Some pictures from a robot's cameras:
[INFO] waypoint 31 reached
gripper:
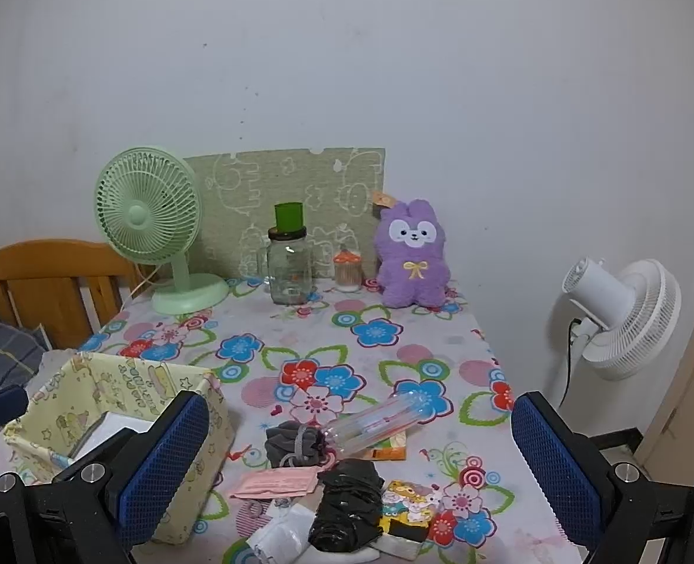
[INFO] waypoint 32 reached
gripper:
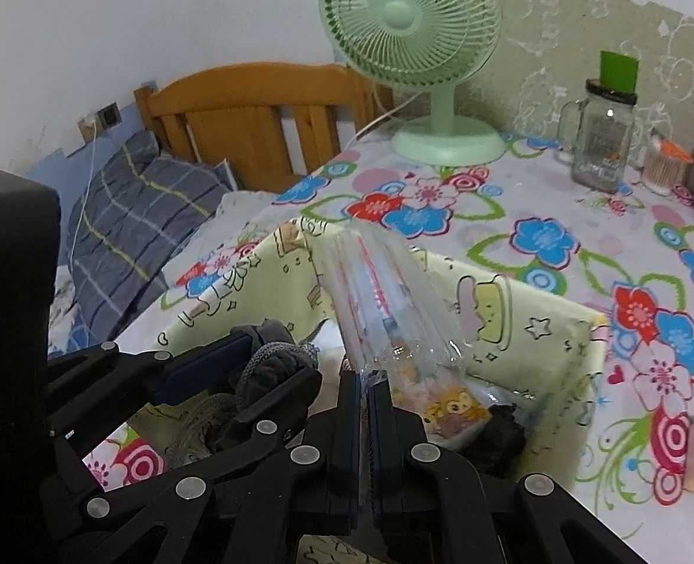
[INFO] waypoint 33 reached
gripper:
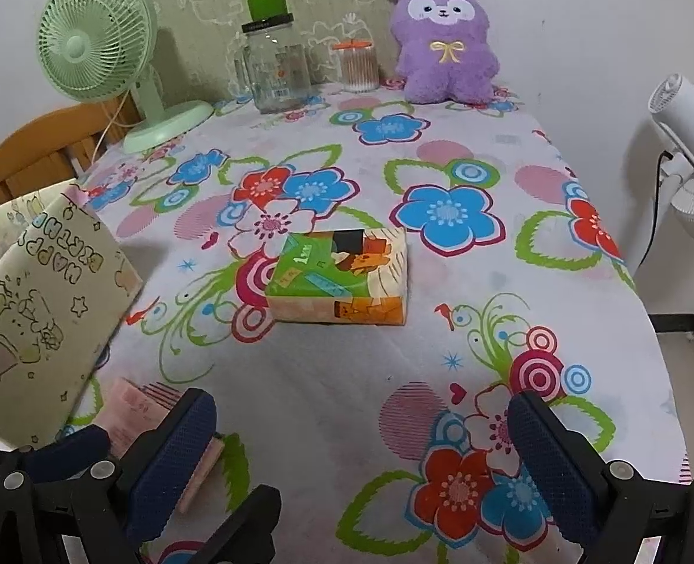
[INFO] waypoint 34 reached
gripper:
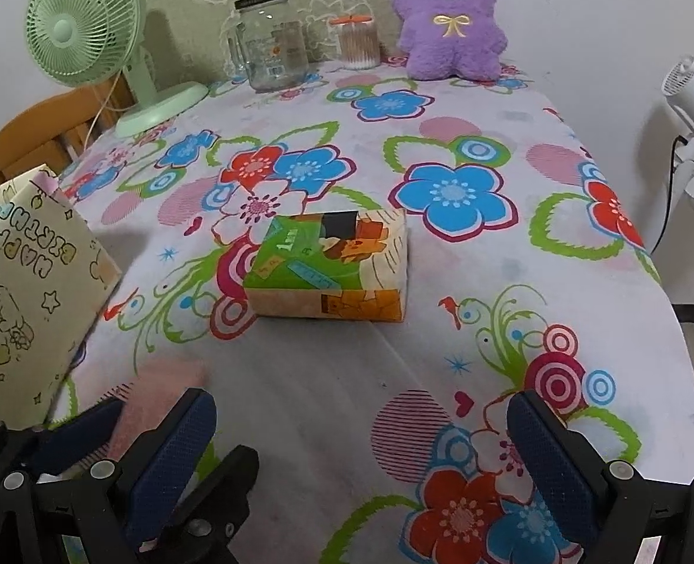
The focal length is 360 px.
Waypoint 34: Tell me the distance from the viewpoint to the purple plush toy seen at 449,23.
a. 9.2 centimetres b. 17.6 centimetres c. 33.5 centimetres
c
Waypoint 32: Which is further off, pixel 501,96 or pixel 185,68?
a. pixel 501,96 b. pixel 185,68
b
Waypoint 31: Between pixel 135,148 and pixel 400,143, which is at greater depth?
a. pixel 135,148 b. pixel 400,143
b
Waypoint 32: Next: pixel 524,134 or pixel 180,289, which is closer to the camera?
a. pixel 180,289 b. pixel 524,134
a
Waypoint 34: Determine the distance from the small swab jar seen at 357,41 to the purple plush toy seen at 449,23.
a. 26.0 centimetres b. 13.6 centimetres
b
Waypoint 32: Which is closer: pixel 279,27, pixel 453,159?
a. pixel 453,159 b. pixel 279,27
a
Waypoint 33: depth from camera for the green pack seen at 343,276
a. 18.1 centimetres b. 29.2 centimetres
a
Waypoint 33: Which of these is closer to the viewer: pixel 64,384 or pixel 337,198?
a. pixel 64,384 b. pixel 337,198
a
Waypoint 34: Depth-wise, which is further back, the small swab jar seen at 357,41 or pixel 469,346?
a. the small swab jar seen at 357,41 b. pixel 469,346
a
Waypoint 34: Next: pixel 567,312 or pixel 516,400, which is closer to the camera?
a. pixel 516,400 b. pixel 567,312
a
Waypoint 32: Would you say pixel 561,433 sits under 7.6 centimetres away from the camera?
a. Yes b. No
b
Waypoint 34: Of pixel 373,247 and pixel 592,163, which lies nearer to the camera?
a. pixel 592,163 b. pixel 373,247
b
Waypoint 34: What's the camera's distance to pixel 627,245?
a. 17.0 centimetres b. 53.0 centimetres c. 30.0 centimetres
a
